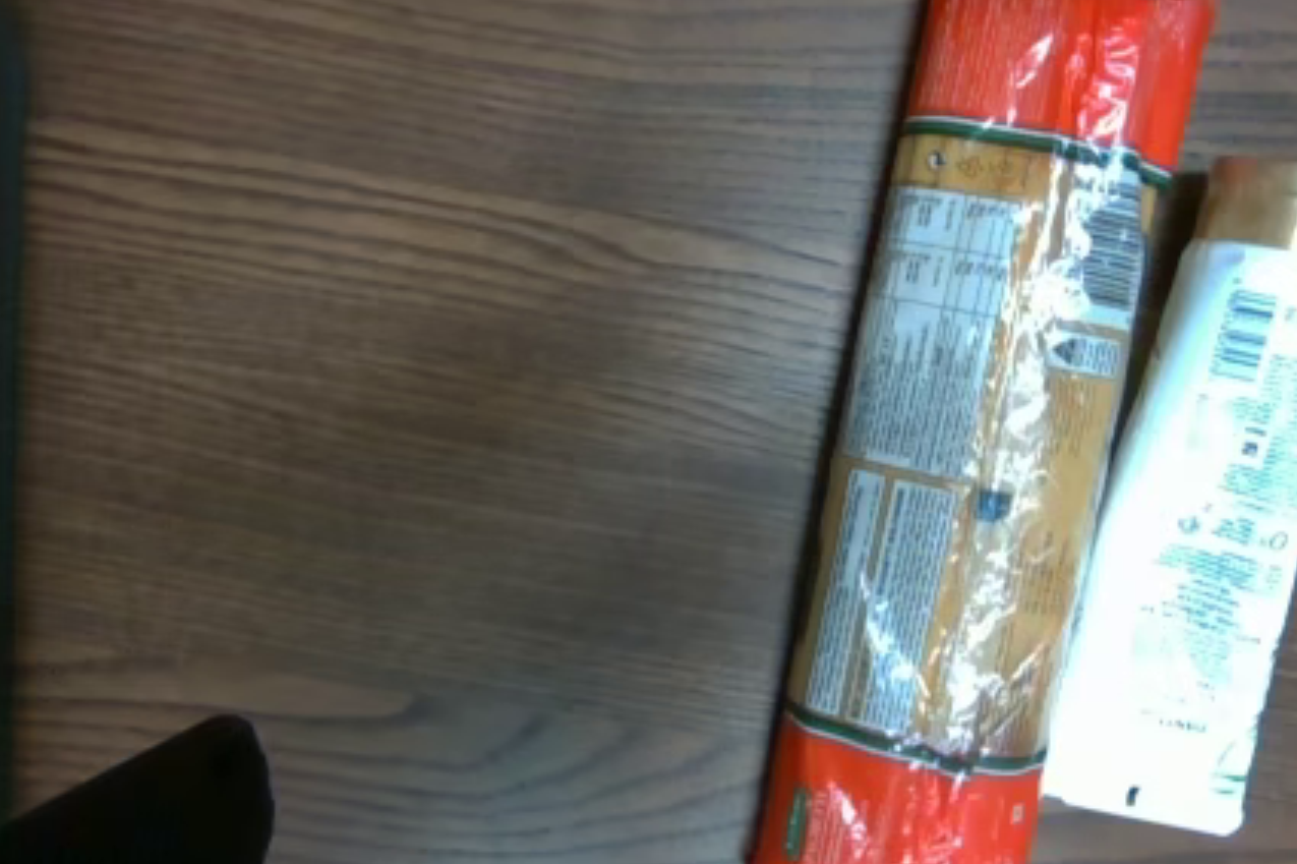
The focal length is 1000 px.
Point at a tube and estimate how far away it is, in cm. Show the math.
Location: (1213, 480)
Opposite edges: (1136, 816), (1284, 164)
Apparent size = sqrt((1284 - 1136)^2 + (816 - 164)^2) = 669 px
Real size ≈ 21.0 cm
Distance from the camera = focal length * real size / apparent size = 1000 * 21.0 / 669 = 31.4 cm
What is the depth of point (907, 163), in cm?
29.2
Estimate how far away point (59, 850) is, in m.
0.066
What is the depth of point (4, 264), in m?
0.304
